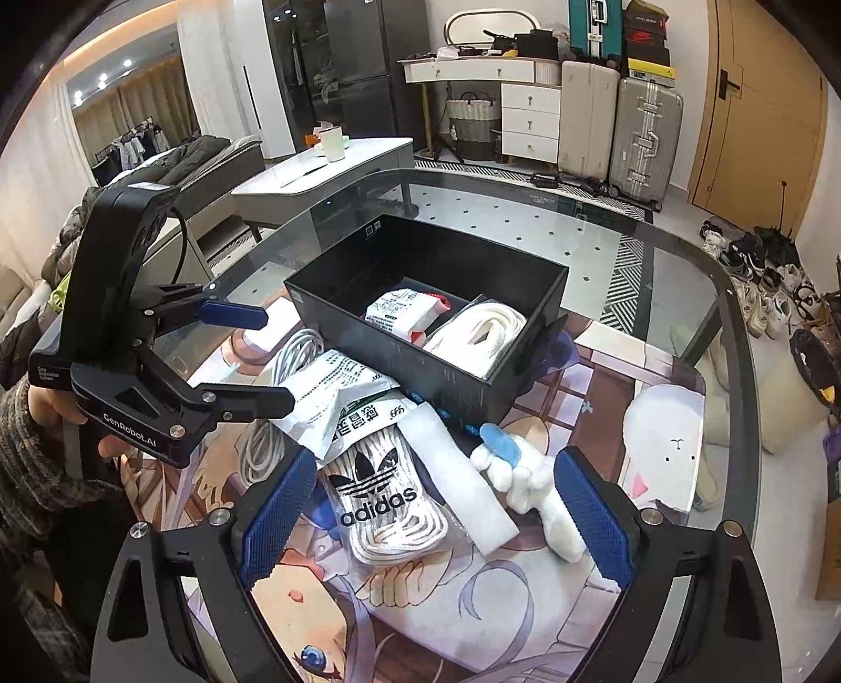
Tell me how wide the white foam block seen at (457, 480) is. Measure in cm.

2.3 cm

What distance is the white plush toy seen at (526, 485) from the camera at? Measure in cm.

16.2 cm

Which is farther from the spot the photo was taken from, the white foam block seen at (457, 480) or the black box seen at (392, 252)?

the black box

